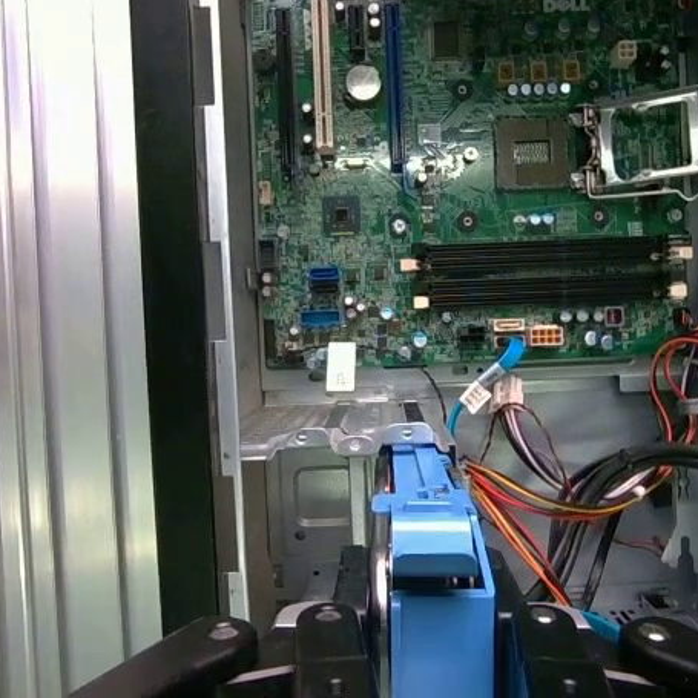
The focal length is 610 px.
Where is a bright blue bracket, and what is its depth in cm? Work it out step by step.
Pixel: (442, 622)
Endpoints: (392, 576), (490, 566)
Span in pixels = sqrt((490 - 392)**2 + (576 - 566)**2) = 99 px
Real span ~ 2.0 cm
Depth = focal length * real span / span in pixels = 610 * 2.0 / 99 = 12.3 cm
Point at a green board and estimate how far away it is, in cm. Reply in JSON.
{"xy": [490, 39], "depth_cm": 34.4}
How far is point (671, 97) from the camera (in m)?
0.325
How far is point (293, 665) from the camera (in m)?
0.100
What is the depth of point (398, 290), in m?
0.347
